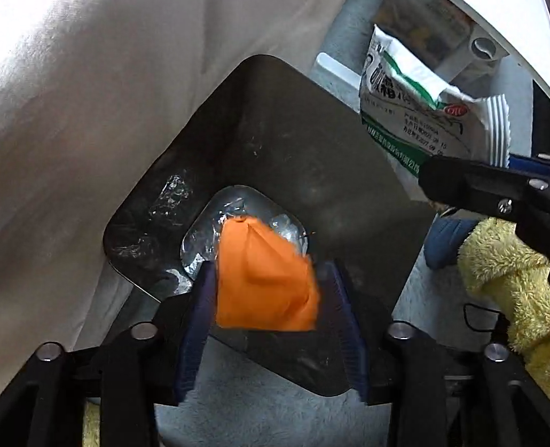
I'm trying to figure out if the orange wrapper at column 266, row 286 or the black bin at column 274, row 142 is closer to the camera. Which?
It looks like the orange wrapper is nearer.

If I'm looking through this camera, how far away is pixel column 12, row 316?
I'd say 8.9cm.

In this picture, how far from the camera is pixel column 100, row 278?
19.0cm.

